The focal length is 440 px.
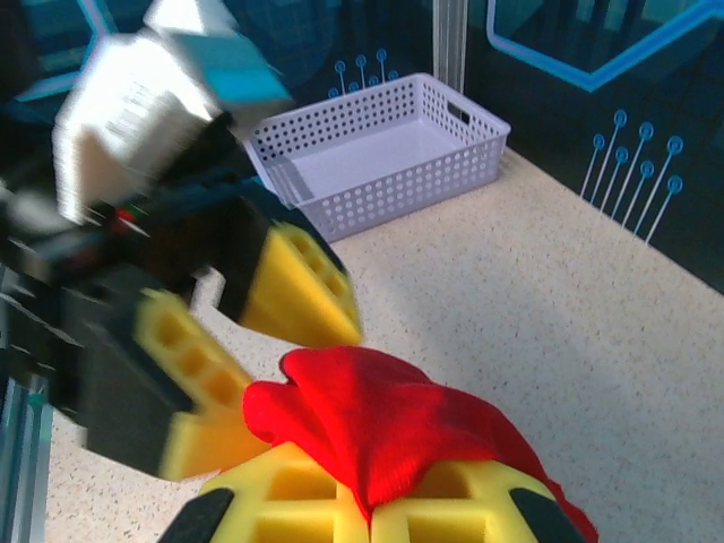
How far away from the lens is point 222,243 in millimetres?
197

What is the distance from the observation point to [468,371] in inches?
17.59

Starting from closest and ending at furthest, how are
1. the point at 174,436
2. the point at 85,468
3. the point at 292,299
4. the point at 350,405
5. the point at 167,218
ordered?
the point at 350,405
the point at 174,436
the point at 167,218
the point at 292,299
the point at 85,468

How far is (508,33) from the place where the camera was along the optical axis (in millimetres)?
632

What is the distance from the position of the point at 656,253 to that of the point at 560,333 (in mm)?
178

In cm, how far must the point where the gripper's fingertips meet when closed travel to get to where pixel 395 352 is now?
38.2

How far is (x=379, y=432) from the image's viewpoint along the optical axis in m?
0.076

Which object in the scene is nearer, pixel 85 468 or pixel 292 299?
pixel 292 299

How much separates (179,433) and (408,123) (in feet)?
2.533

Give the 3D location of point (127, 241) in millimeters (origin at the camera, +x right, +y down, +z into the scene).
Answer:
(-80, -12, 148)

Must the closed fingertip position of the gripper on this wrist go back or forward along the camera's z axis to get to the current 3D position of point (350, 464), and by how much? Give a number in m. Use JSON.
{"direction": "back", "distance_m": 0.025}

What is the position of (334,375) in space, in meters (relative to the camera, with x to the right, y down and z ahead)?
(-0.006, 0.020, 0.088)

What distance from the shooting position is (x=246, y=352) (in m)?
0.492

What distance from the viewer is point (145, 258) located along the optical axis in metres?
0.152

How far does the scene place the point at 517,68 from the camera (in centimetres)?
64.0

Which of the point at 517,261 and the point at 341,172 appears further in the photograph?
the point at 341,172

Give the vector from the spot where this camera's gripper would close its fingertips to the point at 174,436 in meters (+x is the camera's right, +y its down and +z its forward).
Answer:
(-0.053, 0.009, 0.026)

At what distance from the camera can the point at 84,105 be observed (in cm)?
12.9

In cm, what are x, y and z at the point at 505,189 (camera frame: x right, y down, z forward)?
(20.6, -12.6, 64.4)

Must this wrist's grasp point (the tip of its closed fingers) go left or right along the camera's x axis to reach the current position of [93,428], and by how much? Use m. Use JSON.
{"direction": "left", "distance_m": 0.084}

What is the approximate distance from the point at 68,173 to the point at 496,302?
17.39 inches

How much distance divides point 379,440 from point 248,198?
0.461 feet

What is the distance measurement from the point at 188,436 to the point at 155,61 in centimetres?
9.9

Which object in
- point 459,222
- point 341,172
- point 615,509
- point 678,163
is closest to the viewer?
point 615,509

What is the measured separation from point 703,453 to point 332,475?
43.3cm

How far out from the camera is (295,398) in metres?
0.082

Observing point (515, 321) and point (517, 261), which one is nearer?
point (515, 321)
